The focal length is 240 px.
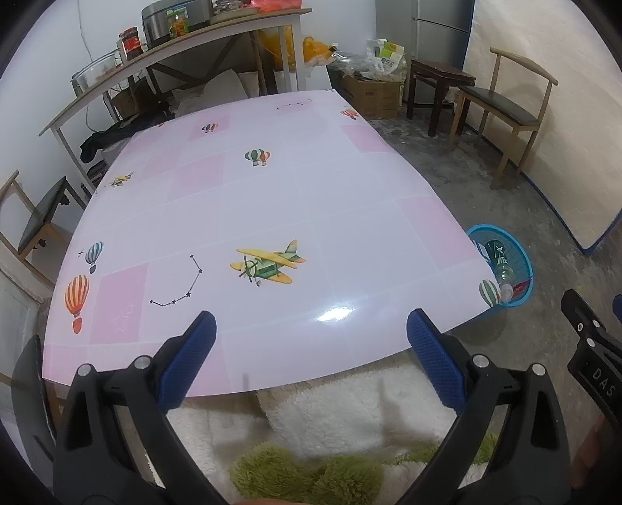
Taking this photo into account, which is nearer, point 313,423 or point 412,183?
point 313,423

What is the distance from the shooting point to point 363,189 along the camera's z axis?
0.27 m

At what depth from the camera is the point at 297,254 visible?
22.1 centimetres

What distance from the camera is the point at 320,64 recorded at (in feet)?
4.29

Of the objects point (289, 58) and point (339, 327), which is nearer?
point (339, 327)

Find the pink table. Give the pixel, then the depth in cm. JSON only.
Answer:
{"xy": [272, 202], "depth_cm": 26.5}

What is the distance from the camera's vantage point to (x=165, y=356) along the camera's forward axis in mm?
68

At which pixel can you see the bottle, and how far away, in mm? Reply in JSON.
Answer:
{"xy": [500, 260], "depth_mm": 476}

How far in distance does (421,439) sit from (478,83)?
74.82 inches

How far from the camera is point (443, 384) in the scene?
66mm

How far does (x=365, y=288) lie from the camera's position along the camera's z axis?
194mm

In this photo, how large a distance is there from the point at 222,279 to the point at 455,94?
1464 mm

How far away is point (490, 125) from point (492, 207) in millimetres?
764

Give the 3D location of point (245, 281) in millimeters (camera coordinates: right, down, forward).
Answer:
(-59, 30, 208)

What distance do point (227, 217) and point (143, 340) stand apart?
16.2 centimetres

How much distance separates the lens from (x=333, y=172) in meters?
0.29

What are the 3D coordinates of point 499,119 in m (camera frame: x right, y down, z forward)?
(1.201, -0.826, 1.010)

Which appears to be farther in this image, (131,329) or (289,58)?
(289,58)

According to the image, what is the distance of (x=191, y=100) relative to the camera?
93.8 cm

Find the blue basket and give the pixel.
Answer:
[523,256]
